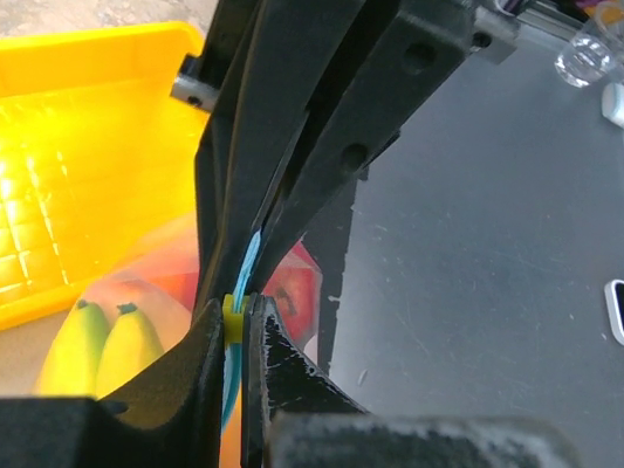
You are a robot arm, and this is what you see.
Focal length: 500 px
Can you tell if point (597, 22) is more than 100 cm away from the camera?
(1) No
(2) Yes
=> 1
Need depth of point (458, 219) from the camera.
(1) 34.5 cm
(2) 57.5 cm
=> 2
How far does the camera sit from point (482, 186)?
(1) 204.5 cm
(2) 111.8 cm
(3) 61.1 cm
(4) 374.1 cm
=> 3
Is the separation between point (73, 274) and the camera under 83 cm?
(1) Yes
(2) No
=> 1
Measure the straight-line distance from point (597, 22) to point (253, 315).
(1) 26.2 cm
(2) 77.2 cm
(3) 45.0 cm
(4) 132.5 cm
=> 2
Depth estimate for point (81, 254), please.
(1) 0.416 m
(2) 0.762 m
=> 1
